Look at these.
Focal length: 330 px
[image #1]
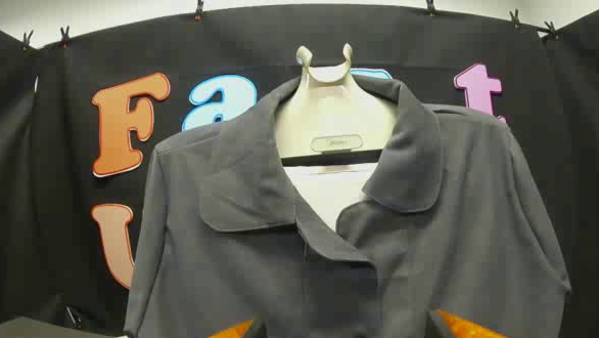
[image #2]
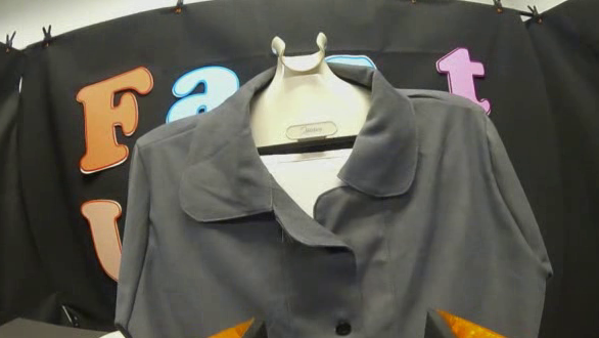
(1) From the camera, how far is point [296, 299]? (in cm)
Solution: Roughly 28.1 cm from the viewpoint.
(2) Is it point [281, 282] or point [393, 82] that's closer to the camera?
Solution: Point [281, 282] is closest.
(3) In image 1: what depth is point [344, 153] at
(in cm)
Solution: It's 31.1 cm away.
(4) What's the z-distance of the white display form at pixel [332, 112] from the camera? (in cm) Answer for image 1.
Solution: Around 33.0 cm.
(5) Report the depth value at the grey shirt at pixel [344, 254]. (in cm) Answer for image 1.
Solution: Approximately 26.8 cm.
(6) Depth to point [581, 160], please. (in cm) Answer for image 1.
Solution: Approximately 81.2 cm.
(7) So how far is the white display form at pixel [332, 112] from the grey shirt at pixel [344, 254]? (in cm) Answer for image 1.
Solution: It's about 15.9 cm.
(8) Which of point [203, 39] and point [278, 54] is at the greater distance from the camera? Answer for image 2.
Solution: I think point [203, 39].
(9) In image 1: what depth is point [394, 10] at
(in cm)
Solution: I'd say 101.4 cm.
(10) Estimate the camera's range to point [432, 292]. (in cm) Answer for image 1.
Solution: Roughly 26.7 cm from the viewpoint.
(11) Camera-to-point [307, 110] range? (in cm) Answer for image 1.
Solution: Estimated at 33.5 cm.
